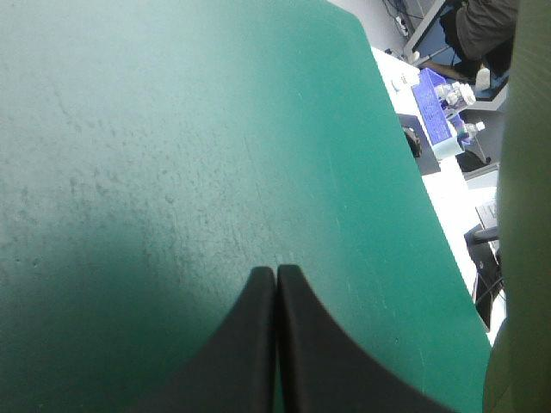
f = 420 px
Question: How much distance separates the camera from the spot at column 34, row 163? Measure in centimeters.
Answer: Its depth is about 30.0 cm.

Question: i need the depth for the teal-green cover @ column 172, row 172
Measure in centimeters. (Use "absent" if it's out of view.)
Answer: It's roughly 39.0 cm from the lens.

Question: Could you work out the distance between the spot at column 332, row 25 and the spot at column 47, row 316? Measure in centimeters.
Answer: That's roughly 71.9 cm.

